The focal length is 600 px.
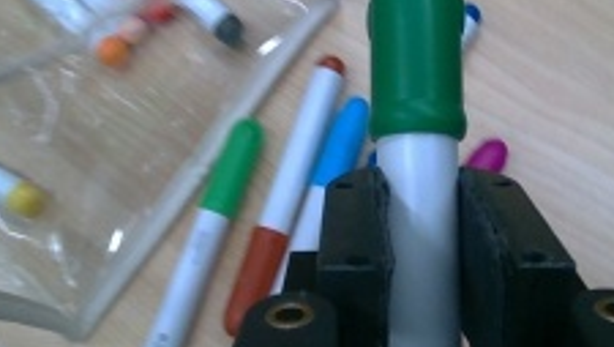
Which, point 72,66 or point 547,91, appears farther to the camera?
point 72,66

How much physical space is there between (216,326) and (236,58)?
0.130 m

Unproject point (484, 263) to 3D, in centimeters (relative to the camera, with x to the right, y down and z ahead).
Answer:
(2.6, 1.3, 8.6)

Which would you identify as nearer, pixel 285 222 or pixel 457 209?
pixel 457 209

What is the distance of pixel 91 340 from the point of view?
0.270 m

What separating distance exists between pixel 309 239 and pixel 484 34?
0.446 feet

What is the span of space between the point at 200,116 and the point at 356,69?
0.260 feet

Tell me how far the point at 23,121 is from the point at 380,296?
277mm

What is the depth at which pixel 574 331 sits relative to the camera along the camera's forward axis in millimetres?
68

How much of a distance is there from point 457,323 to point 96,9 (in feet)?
0.867

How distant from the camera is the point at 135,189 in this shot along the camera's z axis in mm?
288

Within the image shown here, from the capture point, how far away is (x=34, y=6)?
1.076ft

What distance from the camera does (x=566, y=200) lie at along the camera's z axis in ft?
0.852

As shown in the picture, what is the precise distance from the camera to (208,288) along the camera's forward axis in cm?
26.8

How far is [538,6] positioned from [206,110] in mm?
175

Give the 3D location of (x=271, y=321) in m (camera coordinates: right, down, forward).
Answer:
(-0.004, 0.018, 0.074)

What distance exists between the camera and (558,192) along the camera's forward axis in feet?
0.858

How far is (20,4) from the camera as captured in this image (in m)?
0.330

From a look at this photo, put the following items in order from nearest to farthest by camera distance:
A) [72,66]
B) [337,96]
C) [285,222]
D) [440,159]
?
[440,159]
[285,222]
[337,96]
[72,66]

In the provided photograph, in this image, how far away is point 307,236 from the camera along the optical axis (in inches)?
10.12

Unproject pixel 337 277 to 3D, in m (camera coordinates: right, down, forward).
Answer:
(0.004, 0.014, 0.079)

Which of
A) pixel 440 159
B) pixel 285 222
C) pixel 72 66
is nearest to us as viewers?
pixel 440 159
